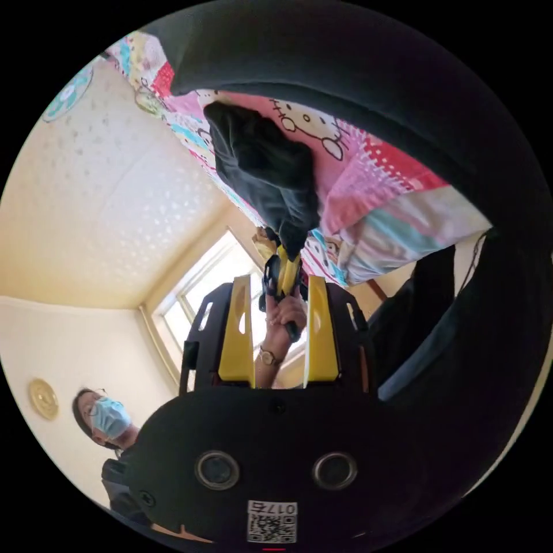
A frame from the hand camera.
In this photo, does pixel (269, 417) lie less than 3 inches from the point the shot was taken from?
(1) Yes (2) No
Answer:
1
